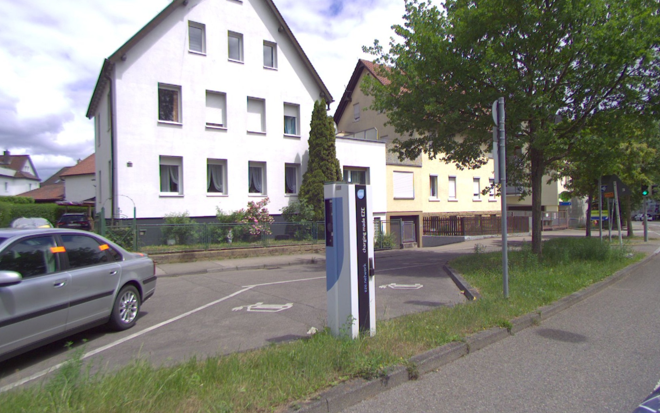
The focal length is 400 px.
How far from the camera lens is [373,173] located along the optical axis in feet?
73.5

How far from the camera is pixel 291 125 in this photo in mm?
20622

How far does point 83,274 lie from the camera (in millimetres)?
4797

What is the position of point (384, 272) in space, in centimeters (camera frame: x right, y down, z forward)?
(155, 180, 1132)

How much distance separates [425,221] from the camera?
24.9 m

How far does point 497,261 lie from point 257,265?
24.9ft

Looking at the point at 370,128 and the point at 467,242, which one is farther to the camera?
the point at 370,128

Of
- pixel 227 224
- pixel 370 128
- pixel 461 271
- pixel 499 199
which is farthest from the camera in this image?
pixel 499 199

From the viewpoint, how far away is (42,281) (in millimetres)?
4106

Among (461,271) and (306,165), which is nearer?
(461,271)

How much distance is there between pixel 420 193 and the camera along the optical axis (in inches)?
977

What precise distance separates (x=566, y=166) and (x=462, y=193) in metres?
8.72

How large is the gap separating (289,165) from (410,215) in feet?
28.5

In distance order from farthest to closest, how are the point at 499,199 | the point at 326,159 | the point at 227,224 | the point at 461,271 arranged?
the point at 499,199
the point at 326,159
the point at 227,224
the point at 461,271

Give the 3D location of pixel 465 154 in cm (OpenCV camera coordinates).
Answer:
(531, -195, 1557)

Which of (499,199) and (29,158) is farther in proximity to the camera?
(29,158)

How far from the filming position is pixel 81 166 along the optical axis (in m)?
41.6

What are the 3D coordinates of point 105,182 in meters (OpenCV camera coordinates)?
(-10.55, -1.09, 18.84)

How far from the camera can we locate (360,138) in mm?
21880

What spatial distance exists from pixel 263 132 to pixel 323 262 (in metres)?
7.45

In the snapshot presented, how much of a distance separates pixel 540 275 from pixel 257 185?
1395 centimetres

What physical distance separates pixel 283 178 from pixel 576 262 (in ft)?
54.5

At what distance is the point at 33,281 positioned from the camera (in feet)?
13.4
